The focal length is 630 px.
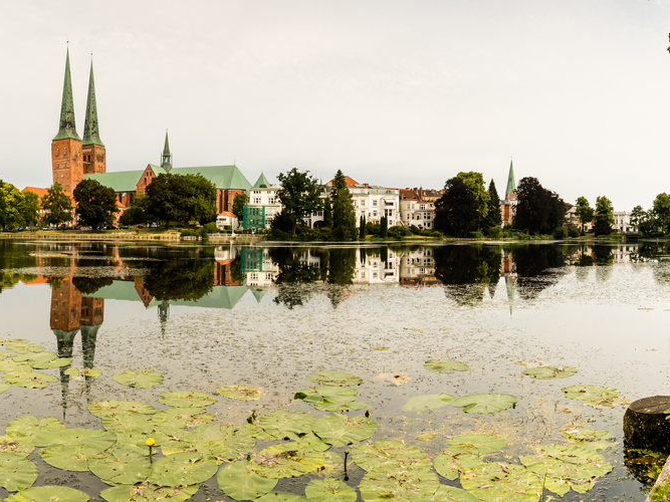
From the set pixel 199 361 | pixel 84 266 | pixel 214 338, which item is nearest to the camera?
pixel 199 361

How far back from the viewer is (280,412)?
6.15m

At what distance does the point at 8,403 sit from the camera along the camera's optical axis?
5970mm

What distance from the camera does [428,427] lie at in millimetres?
6083

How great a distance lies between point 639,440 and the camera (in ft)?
19.6

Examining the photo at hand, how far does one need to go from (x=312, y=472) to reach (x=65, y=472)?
1852 millimetres

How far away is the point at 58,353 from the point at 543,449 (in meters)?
6.35

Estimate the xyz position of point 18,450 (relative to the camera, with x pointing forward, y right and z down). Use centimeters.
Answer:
(463, -252, 160)

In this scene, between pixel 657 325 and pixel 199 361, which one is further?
pixel 657 325

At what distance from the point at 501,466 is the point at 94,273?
833 inches

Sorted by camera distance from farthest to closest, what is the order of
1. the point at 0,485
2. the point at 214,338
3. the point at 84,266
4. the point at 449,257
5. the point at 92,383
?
the point at 449,257 → the point at 84,266 → the point at 214,338 → the point at 92,383 → the point at 0,485

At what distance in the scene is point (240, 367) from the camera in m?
8.21

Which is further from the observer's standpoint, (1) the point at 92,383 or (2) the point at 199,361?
(2) the point at 199,361

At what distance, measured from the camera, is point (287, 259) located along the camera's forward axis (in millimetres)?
38374

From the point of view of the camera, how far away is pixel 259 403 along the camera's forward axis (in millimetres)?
6567

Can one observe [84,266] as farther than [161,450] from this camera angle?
Yes

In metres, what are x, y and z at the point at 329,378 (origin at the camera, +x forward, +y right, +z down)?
(7.81, -0.10, 1.56)

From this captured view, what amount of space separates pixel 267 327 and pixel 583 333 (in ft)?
18.6

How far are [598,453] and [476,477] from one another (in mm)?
1423

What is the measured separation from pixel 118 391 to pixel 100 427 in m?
1.26

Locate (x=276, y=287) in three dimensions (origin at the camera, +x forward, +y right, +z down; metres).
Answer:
(19.78, -1.91, 1.16)

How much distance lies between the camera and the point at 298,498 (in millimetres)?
4246

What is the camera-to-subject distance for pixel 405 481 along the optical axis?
4.65 m
